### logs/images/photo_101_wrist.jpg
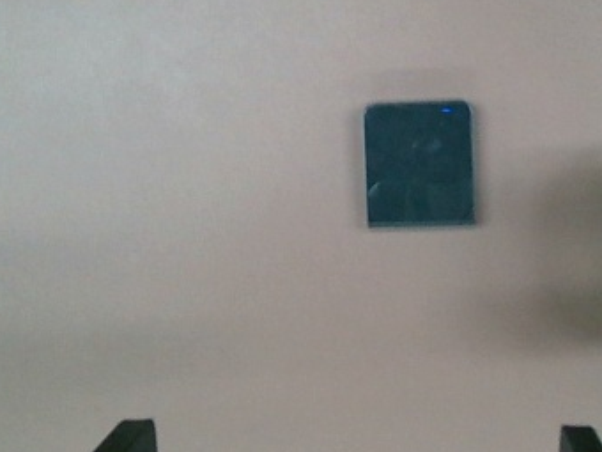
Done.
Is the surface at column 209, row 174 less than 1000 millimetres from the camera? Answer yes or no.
yes
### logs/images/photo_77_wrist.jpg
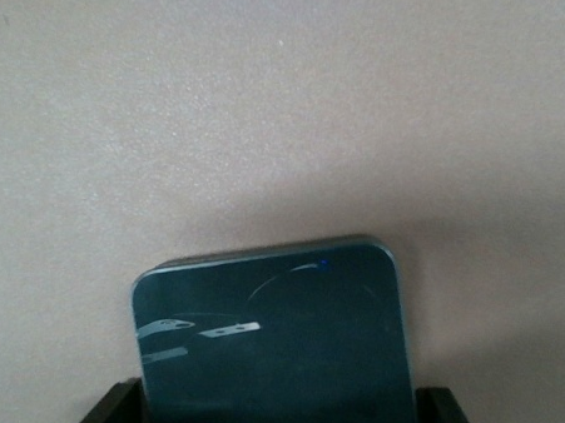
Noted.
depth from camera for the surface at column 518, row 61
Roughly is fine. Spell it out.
one hundred thirty-three millimetres
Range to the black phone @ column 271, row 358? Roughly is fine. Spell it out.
one hundred thirty millimetres
